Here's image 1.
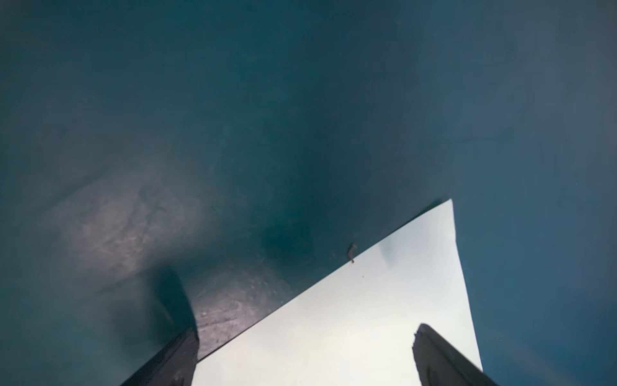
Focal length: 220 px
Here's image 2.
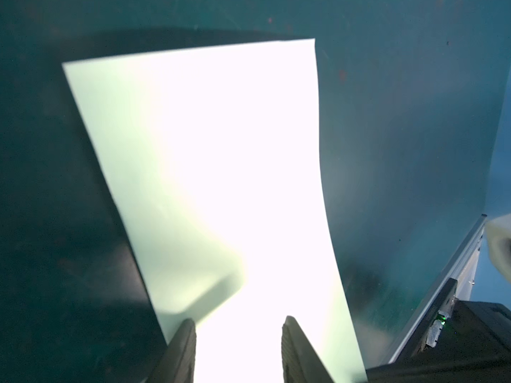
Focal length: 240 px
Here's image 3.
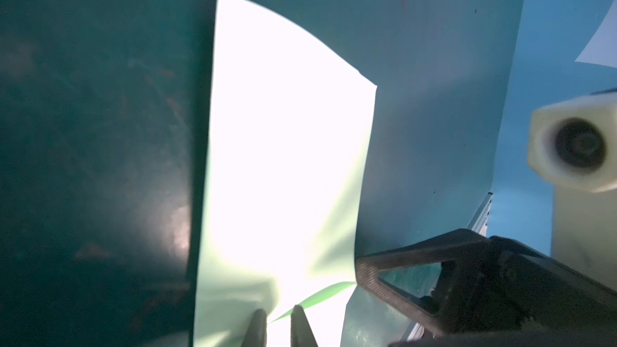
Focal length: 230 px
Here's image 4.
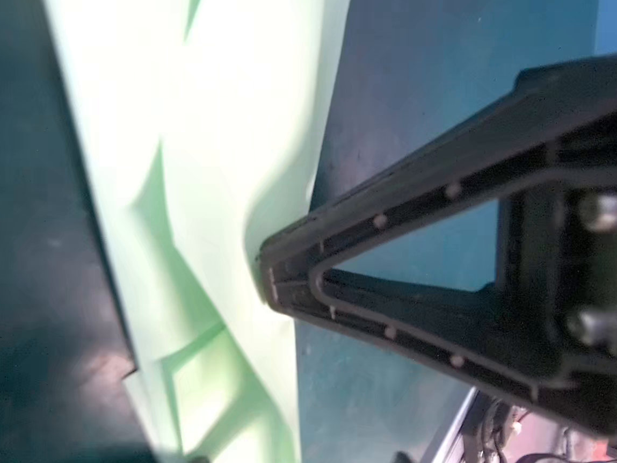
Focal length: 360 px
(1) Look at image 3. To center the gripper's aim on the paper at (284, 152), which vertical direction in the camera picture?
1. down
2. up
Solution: 2.
